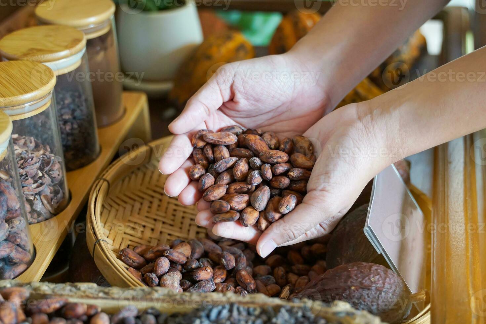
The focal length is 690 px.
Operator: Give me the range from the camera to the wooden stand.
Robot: 71.6 cm
